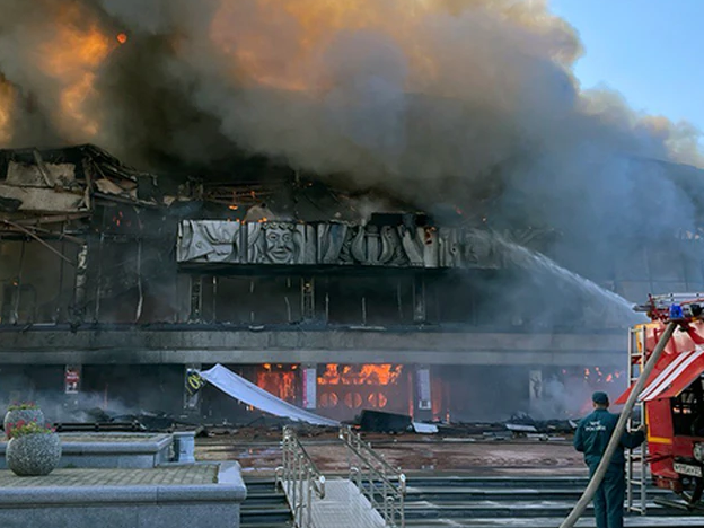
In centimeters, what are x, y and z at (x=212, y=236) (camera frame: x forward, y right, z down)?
(3428, -724, -144)

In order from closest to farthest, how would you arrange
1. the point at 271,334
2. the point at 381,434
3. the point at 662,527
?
the point at 662,527, the point at 381,434, the point at 271,334

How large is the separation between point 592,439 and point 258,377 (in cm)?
2776

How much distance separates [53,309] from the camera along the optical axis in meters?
36.0

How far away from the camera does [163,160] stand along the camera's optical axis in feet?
124

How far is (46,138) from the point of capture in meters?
36.2

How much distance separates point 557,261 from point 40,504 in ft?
109

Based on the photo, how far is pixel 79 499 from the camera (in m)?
7.06

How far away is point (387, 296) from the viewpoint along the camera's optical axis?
3863cm

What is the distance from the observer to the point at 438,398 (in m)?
35.9

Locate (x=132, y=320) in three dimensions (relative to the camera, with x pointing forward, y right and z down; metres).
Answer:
(36.16, -12.08, 3.13)

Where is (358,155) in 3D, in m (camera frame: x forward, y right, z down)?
(34.42, 0.29, -5.61)

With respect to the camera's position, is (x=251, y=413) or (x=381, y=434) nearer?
(x=381, y=434)

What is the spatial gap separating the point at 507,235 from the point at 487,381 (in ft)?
26.0

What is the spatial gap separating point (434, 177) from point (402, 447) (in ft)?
59.8

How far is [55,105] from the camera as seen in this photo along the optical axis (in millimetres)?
34070

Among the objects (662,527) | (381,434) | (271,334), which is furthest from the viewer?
(271,334)

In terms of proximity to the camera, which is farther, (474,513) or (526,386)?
(526,386)

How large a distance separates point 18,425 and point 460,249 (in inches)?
1142

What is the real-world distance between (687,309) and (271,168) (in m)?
32.6

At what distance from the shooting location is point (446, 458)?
16910 millimetres

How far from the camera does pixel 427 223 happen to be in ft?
121
